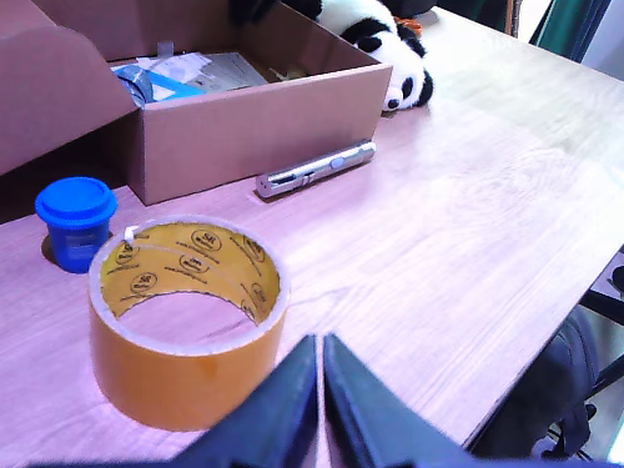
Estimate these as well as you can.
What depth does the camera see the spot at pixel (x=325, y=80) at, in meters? About 0.384 meters.
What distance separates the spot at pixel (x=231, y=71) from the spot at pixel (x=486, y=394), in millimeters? It's about 372 millimeters.
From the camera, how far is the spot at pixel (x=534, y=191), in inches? Approximately 17.9 inches.
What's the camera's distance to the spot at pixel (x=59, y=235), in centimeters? 27.7 centimeters from the camera.
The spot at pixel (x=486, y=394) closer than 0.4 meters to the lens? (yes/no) yes
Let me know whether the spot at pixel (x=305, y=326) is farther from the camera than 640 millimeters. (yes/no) no
